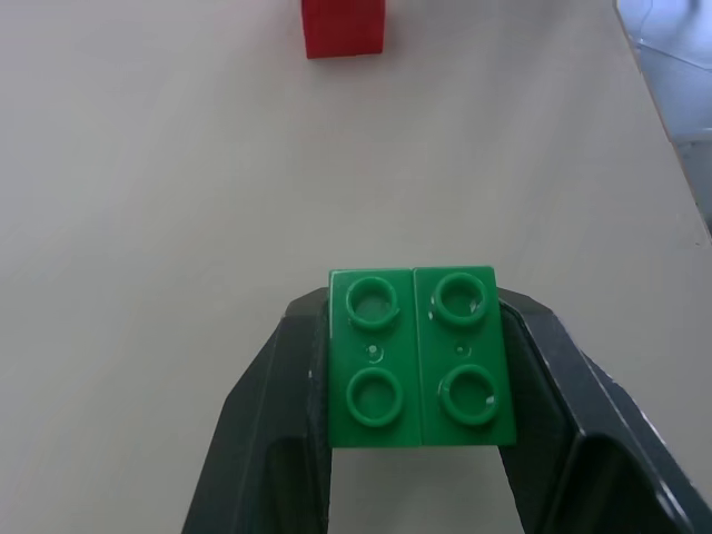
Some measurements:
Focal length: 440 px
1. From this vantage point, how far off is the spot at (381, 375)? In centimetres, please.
7.5 centimetres
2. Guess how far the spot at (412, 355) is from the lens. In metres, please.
0.078 metres
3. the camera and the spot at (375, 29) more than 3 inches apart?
yes
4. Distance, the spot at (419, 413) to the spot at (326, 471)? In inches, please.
0.7 inches
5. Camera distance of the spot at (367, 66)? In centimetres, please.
17.6 centimetres
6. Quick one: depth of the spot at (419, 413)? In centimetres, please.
7.5 centimetres
